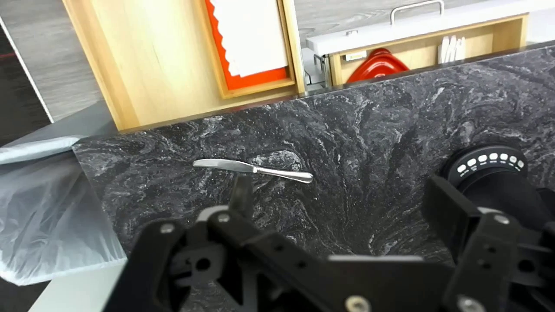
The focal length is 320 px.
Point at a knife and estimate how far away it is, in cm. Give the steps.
Pixel: (220, 164)
Endpoints: (195, 160), (312, 178)
Apparent size = √((312 − 195)² + (178 − 160)²) = 118 px
Real size ≈ 22.7 cm
Depth = focal length × real size / apparent size = 320 × 22.7 / 118 = 61.6 cm
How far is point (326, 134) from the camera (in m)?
0.592
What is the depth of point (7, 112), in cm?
137.6
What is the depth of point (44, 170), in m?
1.013
